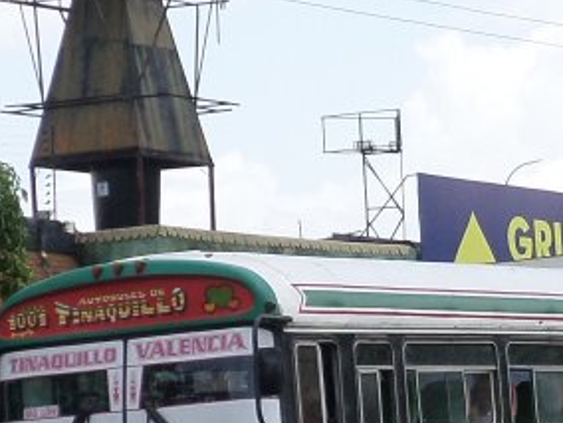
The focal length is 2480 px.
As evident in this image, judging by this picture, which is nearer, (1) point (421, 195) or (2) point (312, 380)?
(2) point (312, 380)

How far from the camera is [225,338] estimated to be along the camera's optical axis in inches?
670

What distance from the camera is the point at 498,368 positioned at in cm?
1902

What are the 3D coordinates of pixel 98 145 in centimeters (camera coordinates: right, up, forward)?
(-337, 120, 4597)

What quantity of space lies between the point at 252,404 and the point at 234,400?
16 centimetres

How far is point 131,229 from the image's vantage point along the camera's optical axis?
3707 cm

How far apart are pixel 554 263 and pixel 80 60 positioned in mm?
10099

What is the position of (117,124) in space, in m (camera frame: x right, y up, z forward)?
(-2.99, 1.59, 45.72)

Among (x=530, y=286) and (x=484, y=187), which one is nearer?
(x=530, y=286)

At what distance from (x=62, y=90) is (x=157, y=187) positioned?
253 centimetres

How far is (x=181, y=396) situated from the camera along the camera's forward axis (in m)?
17.2

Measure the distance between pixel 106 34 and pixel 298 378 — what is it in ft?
95.1

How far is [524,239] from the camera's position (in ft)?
141

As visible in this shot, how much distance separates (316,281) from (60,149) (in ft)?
95.1

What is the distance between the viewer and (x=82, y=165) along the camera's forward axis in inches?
1840

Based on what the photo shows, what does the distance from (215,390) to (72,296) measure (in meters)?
1.51

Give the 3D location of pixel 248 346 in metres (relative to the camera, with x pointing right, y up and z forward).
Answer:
(-0.22, -0.92, 16.92)

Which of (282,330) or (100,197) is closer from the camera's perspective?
(282,330)

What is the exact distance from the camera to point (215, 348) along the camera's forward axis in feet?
56.0

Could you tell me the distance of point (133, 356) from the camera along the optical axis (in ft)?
57.3

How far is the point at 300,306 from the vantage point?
1721cm
